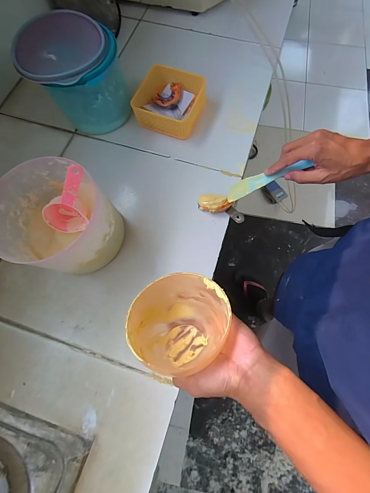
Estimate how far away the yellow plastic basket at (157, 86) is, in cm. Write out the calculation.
Opposite edges: (137, 90), (202, 111)
Actual size ≈ 15.6 cm
Size in pixels = √((202 − 137)² + (111 − 90)²) = 68 px
Focal length ≈ 260 px
Depth = focal length × actual size ÷ size in pixels = 260 × 15.6 ÷ 68 = 59.6 cm
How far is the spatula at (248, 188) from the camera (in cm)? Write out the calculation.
Opposite edges: (199, 208), (313, 164)
Actual size ≈ 21.8 cm
Size in pixels = √((313 − 199)² + (208 − 164)²) = 122 px
Depth = focal length × actual size ÷ size in pixels = 260 × 21.8 ÷ 122 = 46.5 cm
